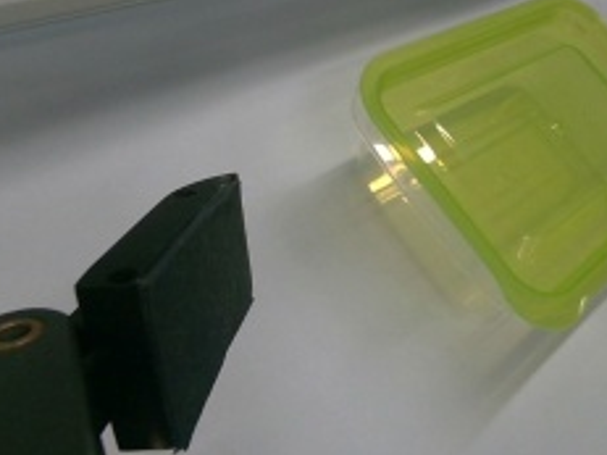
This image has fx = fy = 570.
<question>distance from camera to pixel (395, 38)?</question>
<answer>Close to 11.1 in.</answer>
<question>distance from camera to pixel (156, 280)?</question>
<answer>Close to 3.0 in.</answer>
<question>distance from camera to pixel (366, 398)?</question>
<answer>Close to 7.7 in.</answer>
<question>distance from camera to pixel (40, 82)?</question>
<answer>Close to 8.7 in.</answer>
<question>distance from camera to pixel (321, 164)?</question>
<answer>Close to 9.3 in.</answer>
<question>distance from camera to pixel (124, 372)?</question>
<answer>Close to 3.1 in.</answer>
